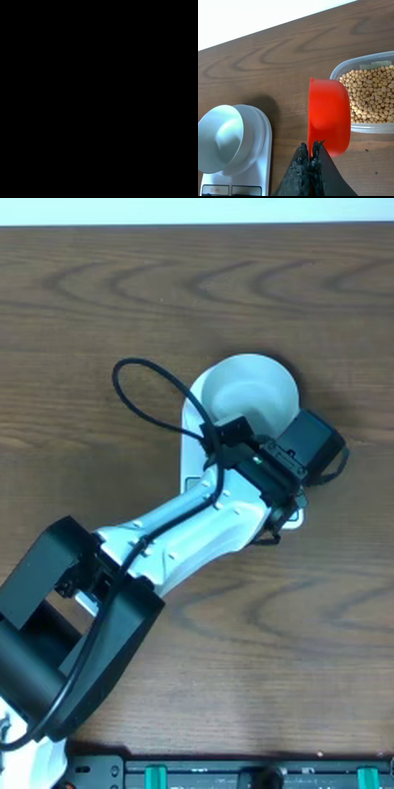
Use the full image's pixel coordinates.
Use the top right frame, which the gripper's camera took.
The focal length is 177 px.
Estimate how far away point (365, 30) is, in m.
0.384
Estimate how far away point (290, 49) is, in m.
0.440
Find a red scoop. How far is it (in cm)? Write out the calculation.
Location: (328, 116)
Endpoints: (309, 117), (350, 117)
Size in pixels = 350 - 309 = 41 px
Actual size ≈ 2.7 cm
Depth = focal length · actual size / size in pixels = 177 · 2.7 / 41 = 11.7 cm
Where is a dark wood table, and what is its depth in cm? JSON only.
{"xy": [215, 71], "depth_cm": 51.6}
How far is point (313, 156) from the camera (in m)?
0.080
